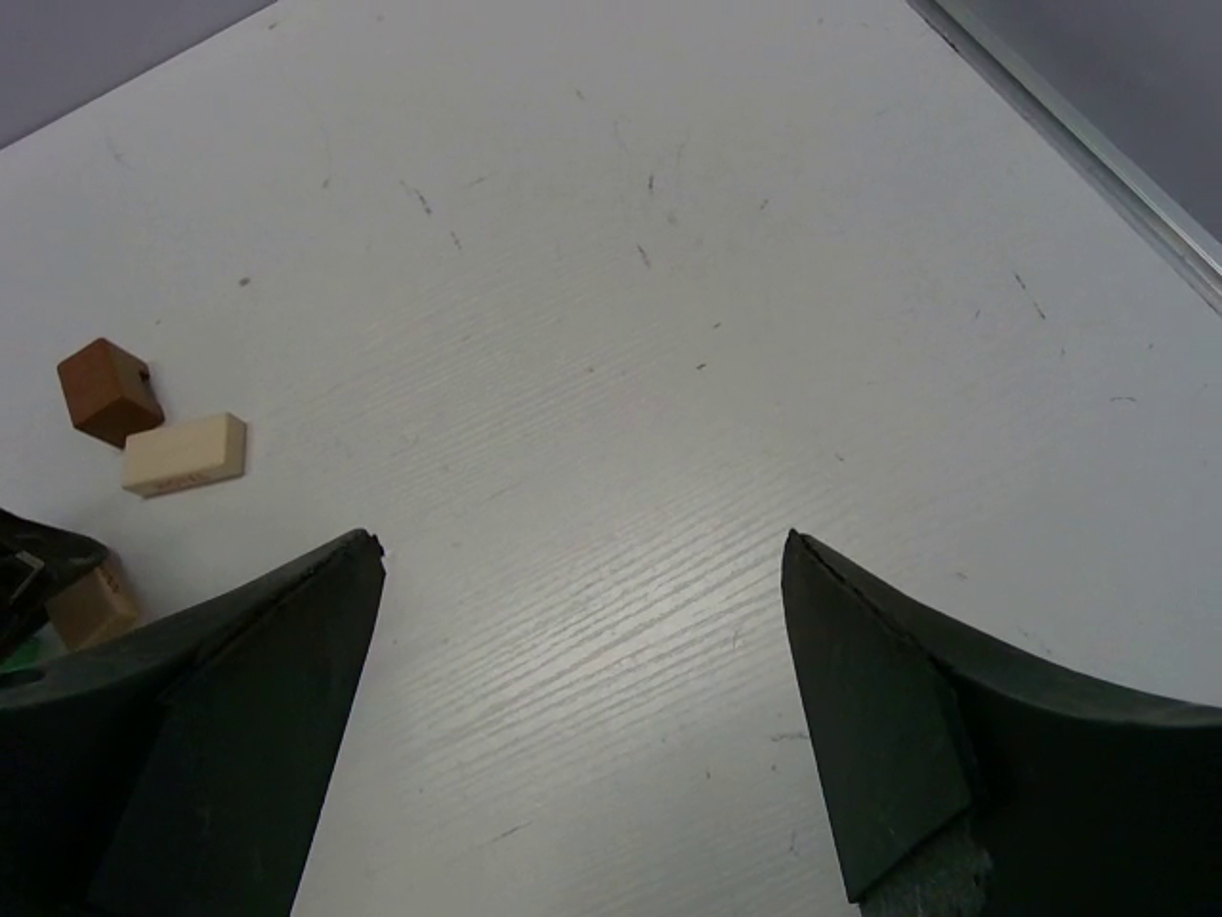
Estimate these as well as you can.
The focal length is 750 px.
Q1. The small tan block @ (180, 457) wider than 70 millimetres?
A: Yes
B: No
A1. B

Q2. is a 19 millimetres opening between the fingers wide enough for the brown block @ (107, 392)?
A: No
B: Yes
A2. A

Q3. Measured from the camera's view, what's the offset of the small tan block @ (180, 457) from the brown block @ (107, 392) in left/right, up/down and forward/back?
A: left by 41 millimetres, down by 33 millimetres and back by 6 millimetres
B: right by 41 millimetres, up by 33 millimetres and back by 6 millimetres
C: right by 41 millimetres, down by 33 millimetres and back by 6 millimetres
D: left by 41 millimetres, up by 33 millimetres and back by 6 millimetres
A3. C

